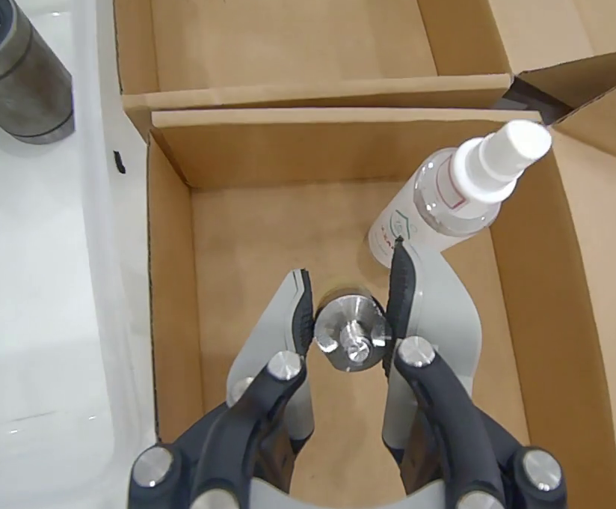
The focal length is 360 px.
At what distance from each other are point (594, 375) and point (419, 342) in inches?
6.10

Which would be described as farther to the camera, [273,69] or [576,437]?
[273,69]

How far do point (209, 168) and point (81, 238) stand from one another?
0.091m

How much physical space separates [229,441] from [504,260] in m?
0.222

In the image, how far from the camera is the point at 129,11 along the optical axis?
0.702 ft

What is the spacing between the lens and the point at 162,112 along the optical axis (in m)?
0.177

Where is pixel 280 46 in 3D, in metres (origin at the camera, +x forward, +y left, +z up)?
(0.266, 0.021, 0.149)

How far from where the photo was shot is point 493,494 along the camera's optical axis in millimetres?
54

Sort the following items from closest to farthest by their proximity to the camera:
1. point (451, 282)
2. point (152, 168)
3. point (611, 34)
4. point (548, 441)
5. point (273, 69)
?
point (451, 282) → point (152, 168) → point (548, 441) → point (273, 69) → point (611, 34)

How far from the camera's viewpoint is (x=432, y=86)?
0.190 m

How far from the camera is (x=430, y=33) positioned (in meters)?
0.270

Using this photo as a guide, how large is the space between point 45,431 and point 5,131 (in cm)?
17.9

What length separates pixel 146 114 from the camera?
18.2cm

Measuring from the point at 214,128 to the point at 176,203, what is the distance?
49mm

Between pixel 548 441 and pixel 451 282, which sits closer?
pixel 451 282

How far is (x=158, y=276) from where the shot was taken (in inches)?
6.54

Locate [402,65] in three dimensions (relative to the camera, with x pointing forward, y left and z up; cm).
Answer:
(26.8, -7.0, 14.4)

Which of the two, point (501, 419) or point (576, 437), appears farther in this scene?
point (501, 419)

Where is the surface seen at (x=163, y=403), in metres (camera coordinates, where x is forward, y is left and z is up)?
(0.151, 0.059, -0.061)

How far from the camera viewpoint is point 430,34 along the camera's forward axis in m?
0.271

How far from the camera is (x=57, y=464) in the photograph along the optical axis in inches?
8.13

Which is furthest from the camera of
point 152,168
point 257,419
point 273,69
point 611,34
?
point 611,34

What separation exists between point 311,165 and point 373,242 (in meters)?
0.060
